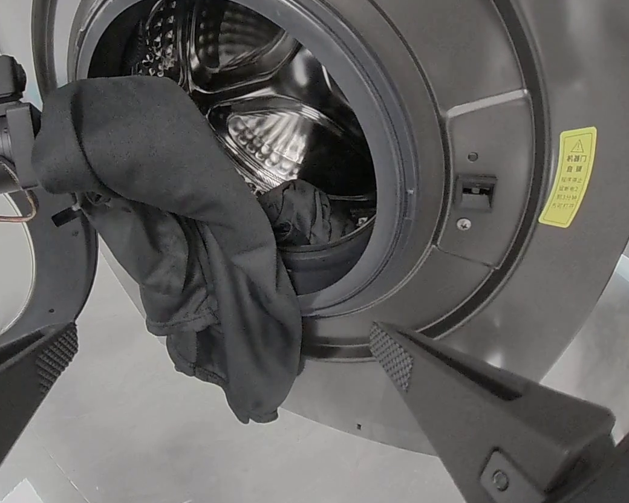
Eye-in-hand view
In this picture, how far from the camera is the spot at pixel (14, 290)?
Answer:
261 millimetres.
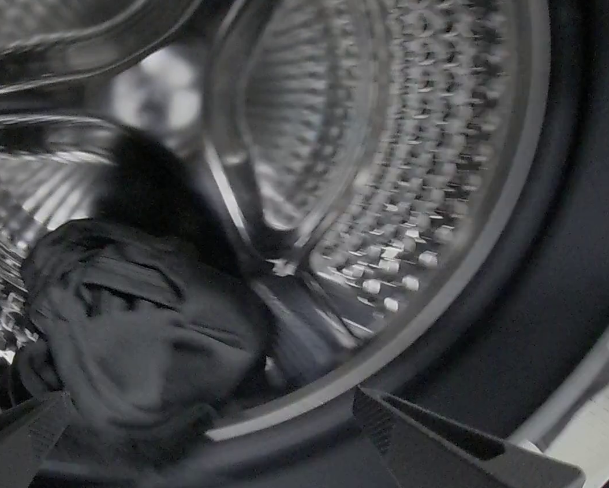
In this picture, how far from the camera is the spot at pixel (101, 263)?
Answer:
151 millimetres.
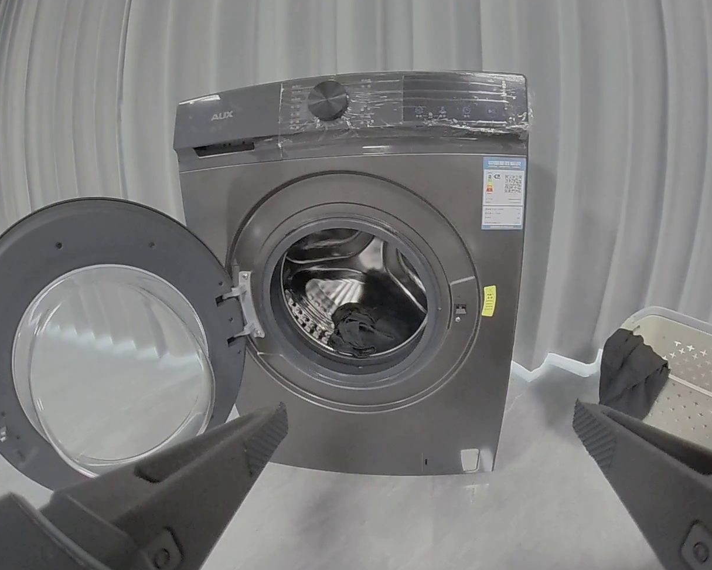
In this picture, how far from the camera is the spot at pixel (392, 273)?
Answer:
786 millimetres.
